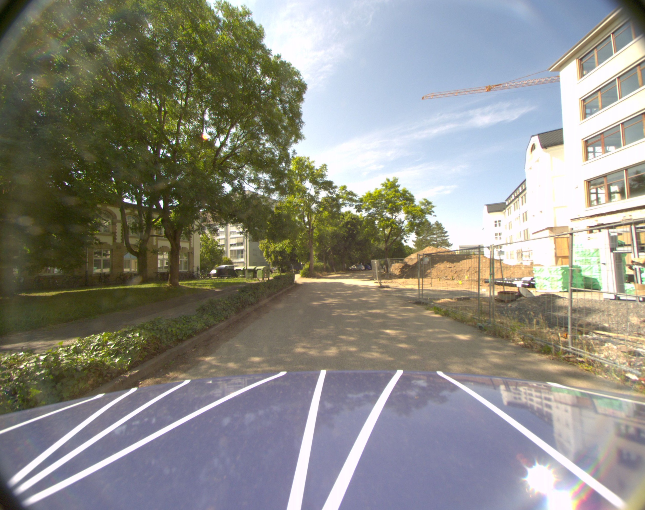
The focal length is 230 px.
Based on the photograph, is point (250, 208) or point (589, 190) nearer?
point (250, 208)

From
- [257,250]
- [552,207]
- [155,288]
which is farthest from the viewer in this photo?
[257,250]

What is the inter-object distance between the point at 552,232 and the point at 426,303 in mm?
34437

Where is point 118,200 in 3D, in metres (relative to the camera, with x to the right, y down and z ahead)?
(-5.06, -1.40, 5.60)

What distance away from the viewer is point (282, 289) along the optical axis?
523 inches

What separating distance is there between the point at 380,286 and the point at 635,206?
20597 millimetres

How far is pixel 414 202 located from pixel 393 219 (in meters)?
3.88

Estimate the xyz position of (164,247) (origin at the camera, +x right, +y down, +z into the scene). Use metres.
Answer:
(-17.27, -1.12, 24.54)

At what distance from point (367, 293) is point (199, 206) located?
977cm

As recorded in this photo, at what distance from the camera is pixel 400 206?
1021 inches

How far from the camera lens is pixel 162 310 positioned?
26.3 ft

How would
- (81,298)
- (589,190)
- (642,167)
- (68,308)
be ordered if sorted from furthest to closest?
(589,190) → (642,167) → (81,298) → (68,308)

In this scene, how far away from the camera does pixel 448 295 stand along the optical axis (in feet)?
40.6

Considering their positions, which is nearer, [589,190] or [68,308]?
[68,308]

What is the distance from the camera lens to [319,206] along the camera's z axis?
24760 millimetres

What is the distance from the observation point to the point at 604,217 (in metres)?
19.3

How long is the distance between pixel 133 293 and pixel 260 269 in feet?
38.6

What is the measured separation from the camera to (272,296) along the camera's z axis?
10.9 m

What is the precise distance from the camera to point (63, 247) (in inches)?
432

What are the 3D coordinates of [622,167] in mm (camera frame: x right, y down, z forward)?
(23650, -7134, 17938)

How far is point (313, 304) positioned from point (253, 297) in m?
2.62

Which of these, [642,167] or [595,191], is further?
[595,191]

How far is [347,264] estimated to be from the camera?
56205mm
